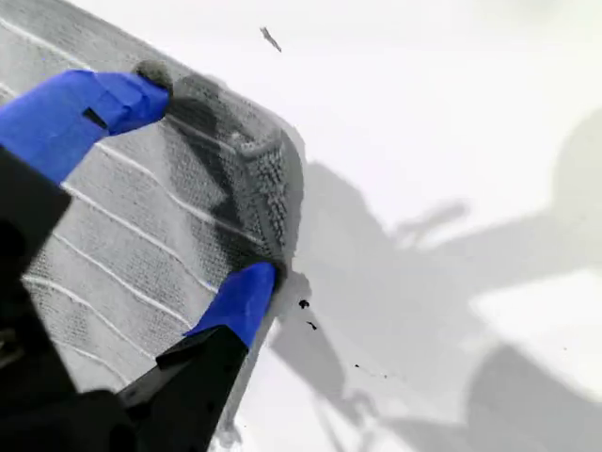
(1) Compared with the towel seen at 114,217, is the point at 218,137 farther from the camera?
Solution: no
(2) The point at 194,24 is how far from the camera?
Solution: 116 mm
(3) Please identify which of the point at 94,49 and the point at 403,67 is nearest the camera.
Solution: the point at 403,67
